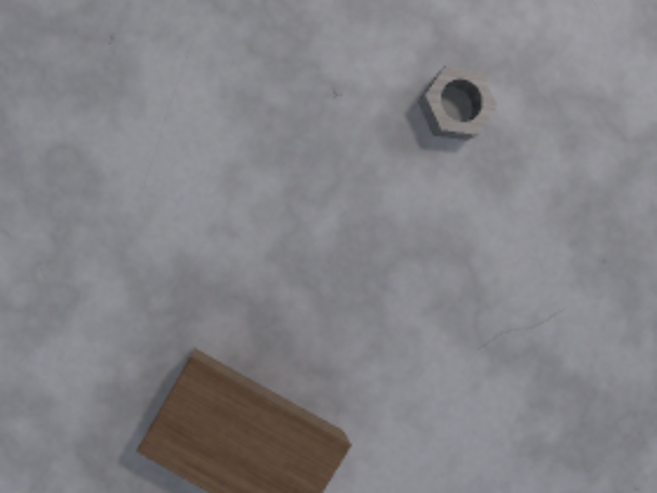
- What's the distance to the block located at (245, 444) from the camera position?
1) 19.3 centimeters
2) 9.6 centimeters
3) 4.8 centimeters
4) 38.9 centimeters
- 1) 19.3 centimeters
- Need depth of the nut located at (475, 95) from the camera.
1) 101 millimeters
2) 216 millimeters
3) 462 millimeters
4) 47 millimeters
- 2) 216 millimeters
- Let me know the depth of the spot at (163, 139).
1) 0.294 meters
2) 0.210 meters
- 2) 0.210 meters
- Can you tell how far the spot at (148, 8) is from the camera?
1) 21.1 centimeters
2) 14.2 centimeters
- 1) 21.1 centimeters
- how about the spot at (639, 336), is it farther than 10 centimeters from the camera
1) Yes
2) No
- 1) Yes
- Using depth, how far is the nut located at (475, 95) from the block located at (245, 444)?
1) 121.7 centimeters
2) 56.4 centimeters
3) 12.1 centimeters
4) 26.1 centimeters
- 3) 12.1 centimeters
